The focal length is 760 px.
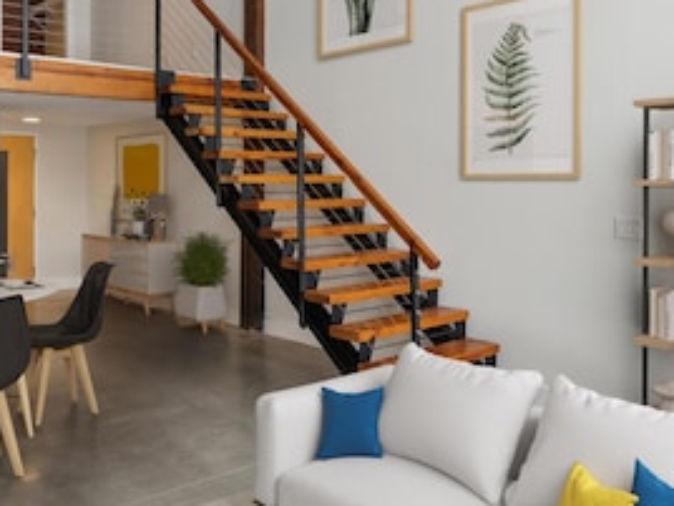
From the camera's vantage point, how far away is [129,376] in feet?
18.0

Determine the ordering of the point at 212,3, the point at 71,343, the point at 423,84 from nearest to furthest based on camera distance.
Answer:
the point at 71,343
the point at 423,84
the point at 212,3

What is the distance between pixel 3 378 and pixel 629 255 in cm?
324

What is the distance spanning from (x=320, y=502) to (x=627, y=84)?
9.22 feet

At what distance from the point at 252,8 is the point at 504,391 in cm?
499

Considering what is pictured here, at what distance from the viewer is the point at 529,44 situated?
4.54 meters

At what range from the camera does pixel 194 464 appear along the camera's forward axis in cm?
387

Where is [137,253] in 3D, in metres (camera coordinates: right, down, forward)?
(-2.09, -0.02, 8.06)

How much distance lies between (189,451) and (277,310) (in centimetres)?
280

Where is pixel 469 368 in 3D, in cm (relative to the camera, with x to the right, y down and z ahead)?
(48, 41, 281)

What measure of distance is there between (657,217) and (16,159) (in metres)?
7.80

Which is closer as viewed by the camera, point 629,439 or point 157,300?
point 629,439

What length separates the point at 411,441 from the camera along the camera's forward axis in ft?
9.13

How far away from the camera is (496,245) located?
4.85m

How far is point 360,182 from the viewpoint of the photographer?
16.4ft

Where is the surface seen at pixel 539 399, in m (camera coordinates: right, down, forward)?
(0.73, 0.52, 2.76)

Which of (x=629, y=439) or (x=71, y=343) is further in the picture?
(x=71, y=343)

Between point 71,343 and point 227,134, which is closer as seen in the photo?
point 71,343

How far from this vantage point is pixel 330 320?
176 inches

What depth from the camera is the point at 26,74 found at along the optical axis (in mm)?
5251

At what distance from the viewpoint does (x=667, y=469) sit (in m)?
2.13

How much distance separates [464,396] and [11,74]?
4080 mm

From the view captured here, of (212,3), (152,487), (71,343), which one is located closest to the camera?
(152,487)
